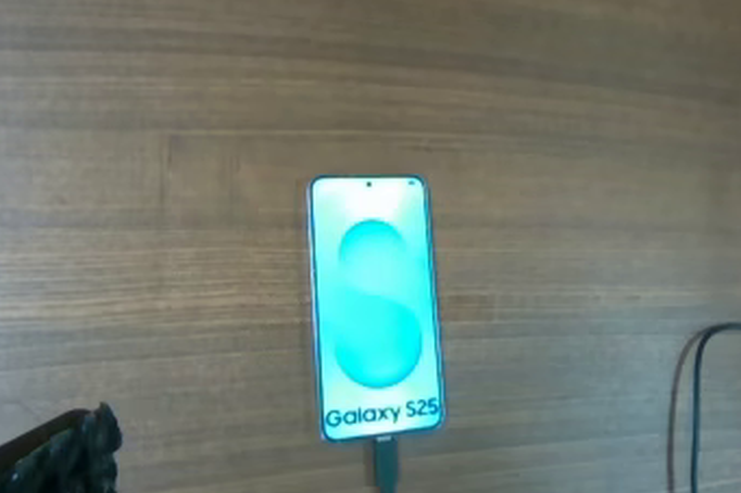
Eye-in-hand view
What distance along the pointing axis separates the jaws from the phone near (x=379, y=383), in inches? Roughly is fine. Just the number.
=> 9
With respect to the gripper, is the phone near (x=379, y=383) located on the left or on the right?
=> left
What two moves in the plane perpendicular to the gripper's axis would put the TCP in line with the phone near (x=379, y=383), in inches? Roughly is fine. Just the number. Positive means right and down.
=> (-2, 7)
